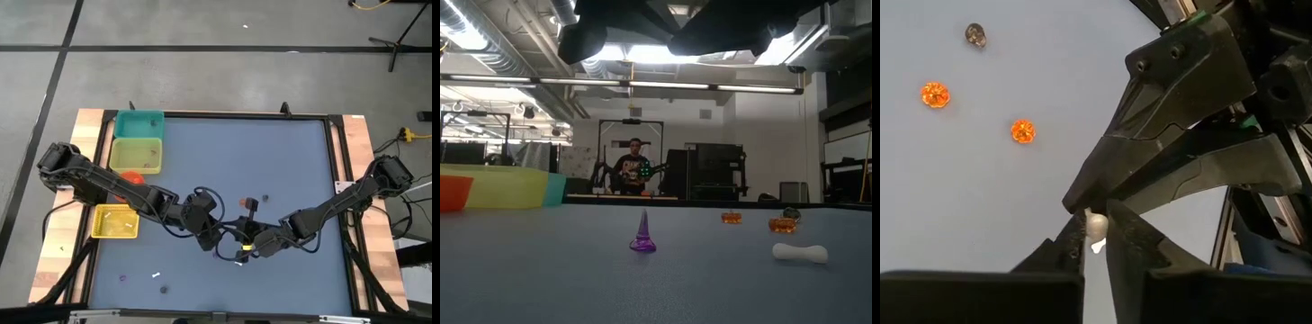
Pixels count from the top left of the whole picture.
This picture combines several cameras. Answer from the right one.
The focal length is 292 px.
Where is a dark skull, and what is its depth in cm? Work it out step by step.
Position in the image: (976, 35)
Endpoints: (967, 29), (986, 41)
Span in pixels = √((986 − 967)² + (41 − 29)²) = 22 px
True span ≈ 2.2 cm
Distance = focal length × true span ÷ span in pixels = 292 × 2.2 ÷ 22 = 29.2 cm
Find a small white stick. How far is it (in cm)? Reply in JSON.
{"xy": [1096, 224], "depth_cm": 9.8}
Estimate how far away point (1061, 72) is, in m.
0.343
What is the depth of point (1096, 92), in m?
0.358
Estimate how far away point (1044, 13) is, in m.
0.362
